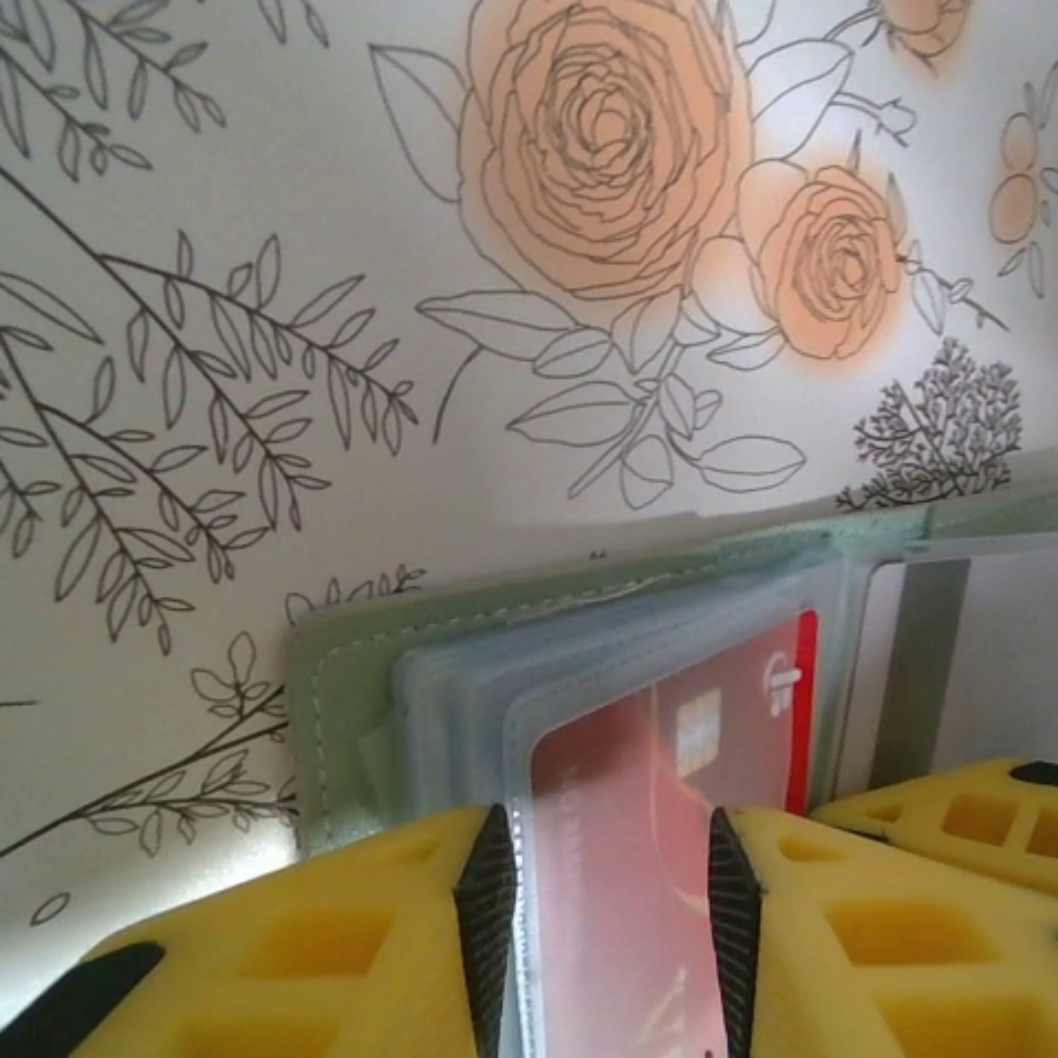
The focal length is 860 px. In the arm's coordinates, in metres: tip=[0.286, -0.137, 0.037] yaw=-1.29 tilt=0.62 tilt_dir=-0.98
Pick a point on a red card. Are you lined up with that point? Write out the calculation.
Red card: at (633, 776)
Going straight down, the gripper lands at: (569, 808)
Offset right in the image ≈ 0.009 m
Offset up in the image ≈ 0.000 m
Image right, in the arm's axes = (cos(yaw), sin(yaw)) = (cos(-1.29), sin(-1.29)) = (0.277, -0.961)
Image up, in the arm's axes = (-sin(yaw), cos(yaw)) = (0.961, 0.277)
Move = offset right × image right + offset up × image up = 0.009 × (0.277, -0.961) + 0.000 × (0.961, 0.277) = (0.002, -0.009) m
New position = tip + move = (0.286, -0.137) + (0.002, -0.009) = (0.288, -0.146) m
Length of the move = √(0.002² + (-0.009)²) = 0.009 m
Lined up (within 0.02 m)? 0.009 < 0.02, so yes
